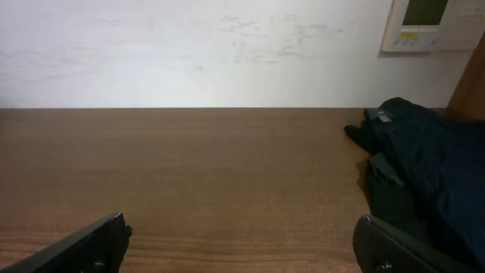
**How far does the navy cloth at pixel (x=432, y=146) sit from the gripper fingertips? Use millimetres. Roughly is fine.**
405

